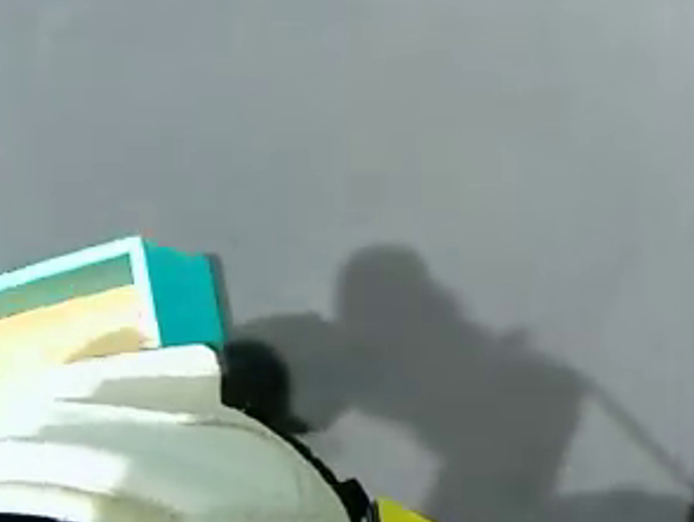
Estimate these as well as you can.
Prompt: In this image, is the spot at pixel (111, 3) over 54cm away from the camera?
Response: no

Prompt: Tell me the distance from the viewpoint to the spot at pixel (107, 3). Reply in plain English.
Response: The distance between the lens and the spot at pixel (107, 3) is 40.6cm.

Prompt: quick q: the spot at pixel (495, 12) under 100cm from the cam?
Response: yes

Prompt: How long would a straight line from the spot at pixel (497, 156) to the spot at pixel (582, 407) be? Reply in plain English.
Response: A straight line from the spot at pixel (497, 156) to the spot at pixel (582, 407) would be 22.8cm long.

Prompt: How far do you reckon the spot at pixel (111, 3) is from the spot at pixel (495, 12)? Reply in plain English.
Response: From the spot at pixel (111, 3) to the spot at pixel (495, 12) it is 36.6cm.

